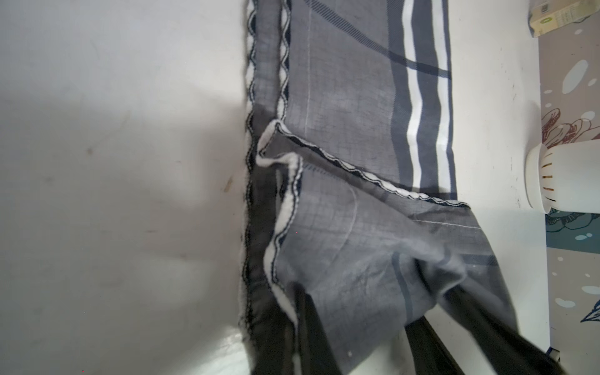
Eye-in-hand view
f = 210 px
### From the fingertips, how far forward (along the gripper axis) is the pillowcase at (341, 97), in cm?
7.4 cm.

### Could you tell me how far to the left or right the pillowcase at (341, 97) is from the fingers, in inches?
1.1 in right.

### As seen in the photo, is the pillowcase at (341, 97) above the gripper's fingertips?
Yes.

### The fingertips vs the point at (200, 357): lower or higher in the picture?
Higher.

